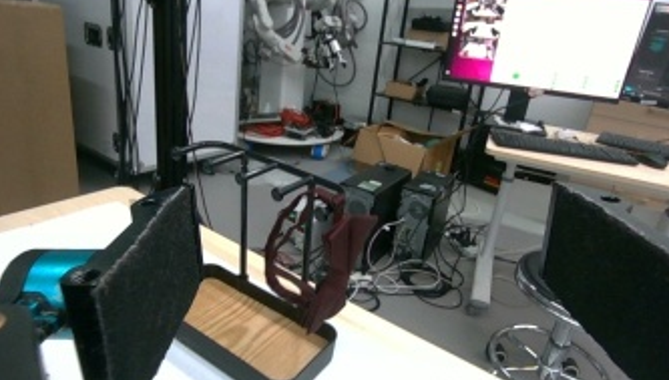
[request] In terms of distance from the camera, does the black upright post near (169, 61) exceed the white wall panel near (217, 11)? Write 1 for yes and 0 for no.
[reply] 0
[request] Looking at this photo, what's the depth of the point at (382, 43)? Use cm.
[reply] 303.1 cm
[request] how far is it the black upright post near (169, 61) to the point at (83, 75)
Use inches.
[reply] 46.5 in
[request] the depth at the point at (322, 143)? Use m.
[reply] 3.082 m
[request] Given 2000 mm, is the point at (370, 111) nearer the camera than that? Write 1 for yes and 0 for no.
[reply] 0
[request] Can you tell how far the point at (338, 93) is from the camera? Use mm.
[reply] 3593 mm
